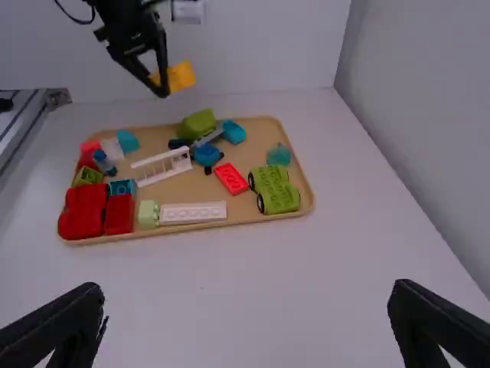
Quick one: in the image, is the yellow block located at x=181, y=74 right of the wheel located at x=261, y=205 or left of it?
left
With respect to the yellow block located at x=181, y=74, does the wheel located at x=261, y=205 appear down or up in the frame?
down
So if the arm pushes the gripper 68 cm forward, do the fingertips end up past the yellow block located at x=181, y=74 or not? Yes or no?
yes
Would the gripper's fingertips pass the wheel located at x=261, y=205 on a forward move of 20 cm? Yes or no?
no
